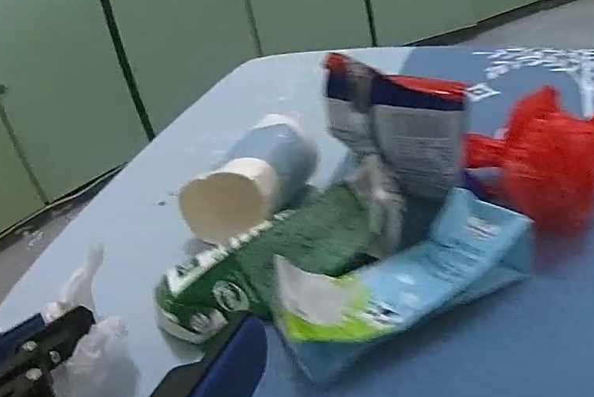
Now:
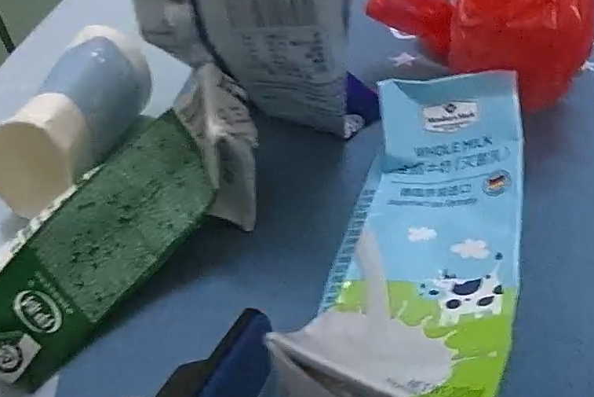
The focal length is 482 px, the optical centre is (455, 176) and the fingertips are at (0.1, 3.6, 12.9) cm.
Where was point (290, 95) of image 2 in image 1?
[425, 180]
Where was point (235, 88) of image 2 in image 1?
[391, 172]
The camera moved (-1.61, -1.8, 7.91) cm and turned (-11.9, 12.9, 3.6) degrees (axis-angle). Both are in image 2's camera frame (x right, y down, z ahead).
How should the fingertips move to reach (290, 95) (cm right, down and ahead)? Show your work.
In image 1: (425, 180)
Lens distortion: too large to triangulate
Depth ≈ 15.2 cm
Right of the camera ≈ -5.5 cm
Down from the camera ≈ -2.7 cm
From the fingertips = (right, down, depth) - fingertips = (-5.5, -2.7, 15.2) - (0.1, 3.6, 12.9) = (-5.6, -6.3, 2.3) cm
Between the fingers? no
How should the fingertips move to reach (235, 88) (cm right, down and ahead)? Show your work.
In image 1: (391, 172)
Lens distortion: too large to triangulate
Depth ≈ 13.5 cm
Right of the camera ≈ -6.7 cm
Down from the camera ≈ -2.7 cm
From the fingertips = (right, down, depth) - fingertips = (-6.7, -2.7, 13.5) - (0.1, 3.6, 12.9) = (-6.8, -6.3, 0.6) cm
Between the fingers? no
